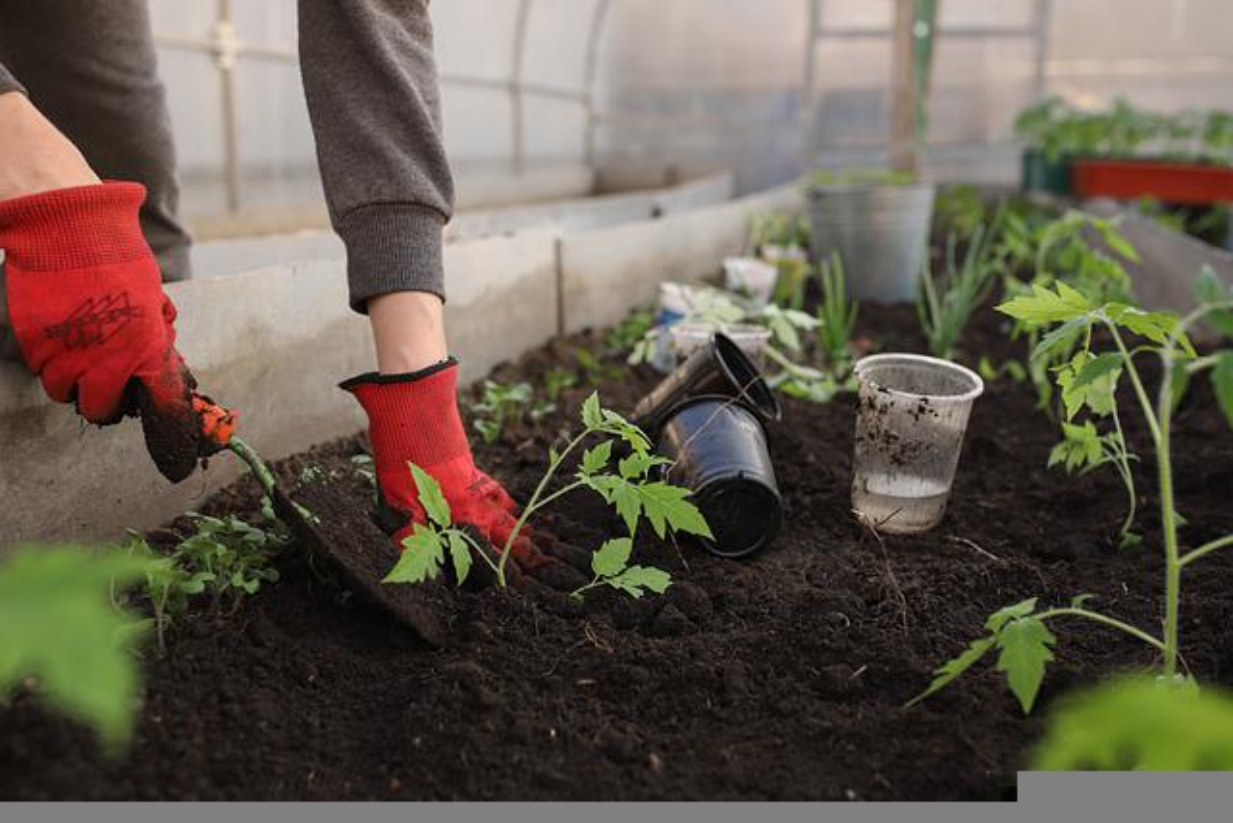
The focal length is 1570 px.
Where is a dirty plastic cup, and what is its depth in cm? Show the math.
Location: (908, 438)
Endpoints: (892, 532), (921, 355)
Span in pixels = sqrt((921 - 892)^2 + (532 - 355)^2) = 179 px
True span: about 13.0 cm
Distance from the camera = focal length * true span / span in pixels = 1570 * 13.0 / 179 = 114.0 cm
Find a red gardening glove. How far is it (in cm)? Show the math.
Location: (432, 450)
Endpoints: (372, 374), (524, 565)
Span in pixels = sqrt((524 - 372)^2 + (565 - 374)^2) = 244 px
True span: about 16.1 cm
Distance from the camera = focal length * true span / span in pixels = 1570 * 16.1 / 244 = 103.6 cm
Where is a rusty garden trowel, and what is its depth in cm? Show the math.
Location: (338, 538)
Endpoints: (193, 405), (447, 638)
Span in pixels = sqrt((447 - 193)^2 + (638 - 405)^2) = 345 px
True span: about 21.0 cm
Distance from the camera = focal length * true span / span in pixels = 1570 * 21.0 / 345 = 95.6 cm
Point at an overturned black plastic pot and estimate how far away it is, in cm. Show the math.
Location: (725, 473)
Endpoints: (692, 399), (758, 550)
Span in pixels = sqrt((758 - 692)^2 + (550 - 399)^2) = 165 px
True span: about 11.3 cm
Distance from the camera = focal length * true span / span in pixels = 1570 * 11.3 / 165 = 107.5 cm
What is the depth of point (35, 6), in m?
1.211
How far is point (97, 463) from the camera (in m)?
1.048
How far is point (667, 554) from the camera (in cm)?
107.0
